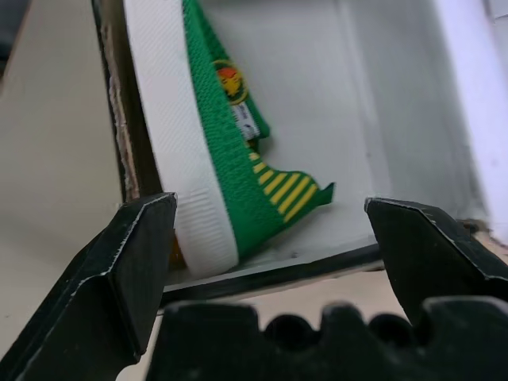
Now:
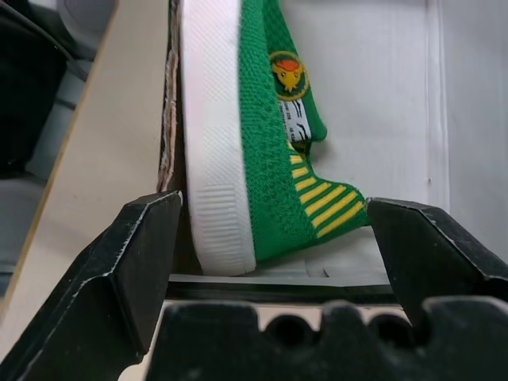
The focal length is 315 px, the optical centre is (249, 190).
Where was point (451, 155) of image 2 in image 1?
[380, 130]
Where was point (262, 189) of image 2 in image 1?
moved
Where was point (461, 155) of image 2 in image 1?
[389, 129]
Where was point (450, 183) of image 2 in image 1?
[384, 155]
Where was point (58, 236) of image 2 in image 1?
out of view
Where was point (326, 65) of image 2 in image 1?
[258, 63]
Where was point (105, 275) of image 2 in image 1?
on the gripper
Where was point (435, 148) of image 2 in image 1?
[366, 127]
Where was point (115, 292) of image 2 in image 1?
on the gripper
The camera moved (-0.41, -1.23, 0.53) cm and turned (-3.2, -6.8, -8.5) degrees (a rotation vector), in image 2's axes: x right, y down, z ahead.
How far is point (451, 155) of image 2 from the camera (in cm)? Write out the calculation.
Match in image 1: (380, 130)
Lens distortion: small
With the camera's turn undone = (380, 130) rotated by (3.2, 6.8, 8.5) degrees = (438, 132)
Shift in y = 132 - 155 = -23 px
Pixels from centre = 132 - 190 = -58 px
Depth = (focal length · move down - pixels from centre · move ahead) / shift = (315 · (-1.23) - (-58) · 0.53) / (-23) = (-387.45 - (-30.74)) / (-23) = -356.71 / (-23) = 15.5 cm
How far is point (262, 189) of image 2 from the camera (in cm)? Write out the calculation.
Match in image 1: it moved, so can't triangulate
Depth ≈ 10.8 cm
